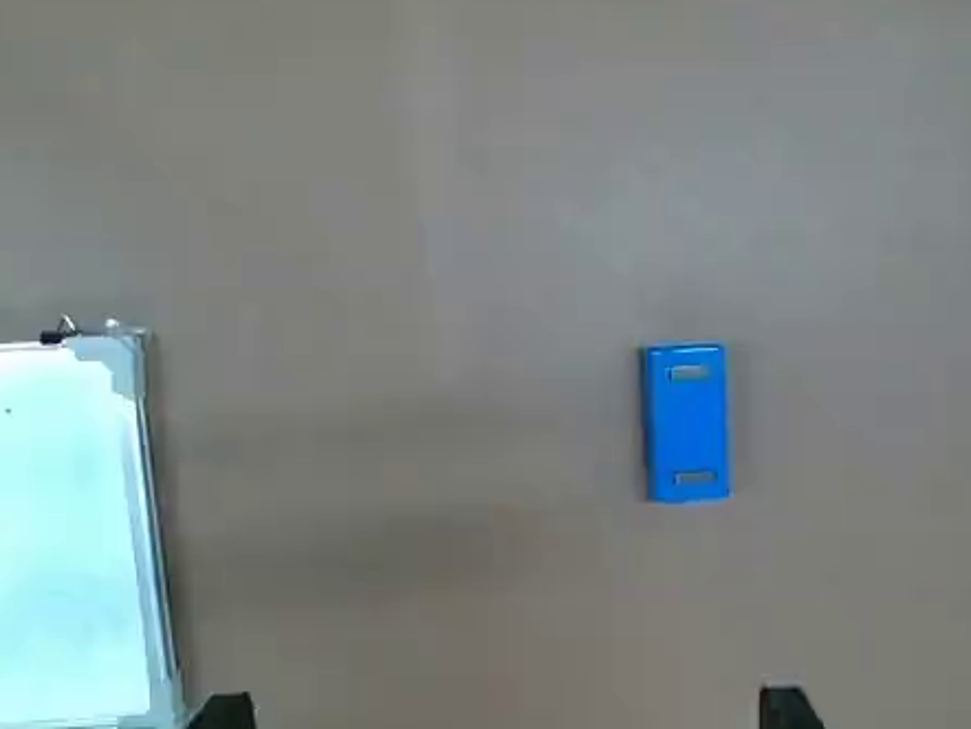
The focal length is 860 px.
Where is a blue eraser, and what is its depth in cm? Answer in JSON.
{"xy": [683, 375], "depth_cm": 57.6}
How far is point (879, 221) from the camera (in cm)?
59.6
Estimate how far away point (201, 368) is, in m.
0.600
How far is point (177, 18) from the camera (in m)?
0.572
